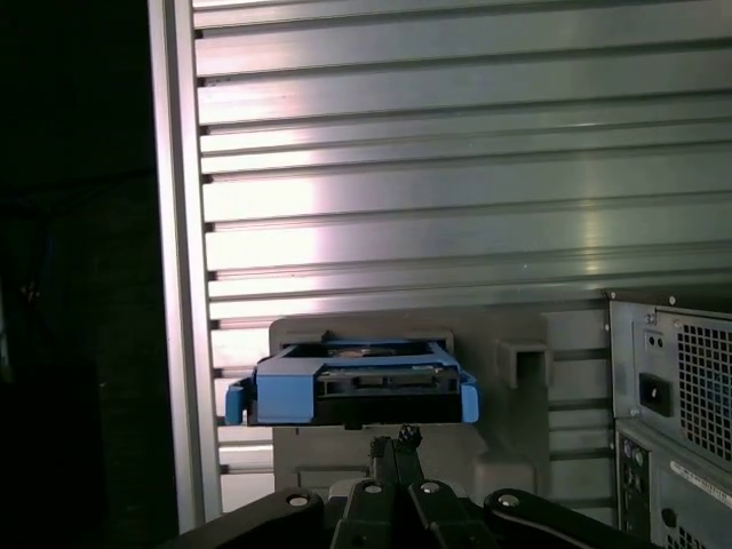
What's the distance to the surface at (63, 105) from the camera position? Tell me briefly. Somewhere near 119.0 centimetres.
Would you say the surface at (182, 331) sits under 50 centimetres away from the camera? yes
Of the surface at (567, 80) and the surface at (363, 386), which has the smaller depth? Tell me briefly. the surface at (363, 386)
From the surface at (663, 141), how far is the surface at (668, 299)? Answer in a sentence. They're about 15.4 centimetres apart.
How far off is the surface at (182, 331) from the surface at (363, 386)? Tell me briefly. Estimated: 21.7 centimetres.
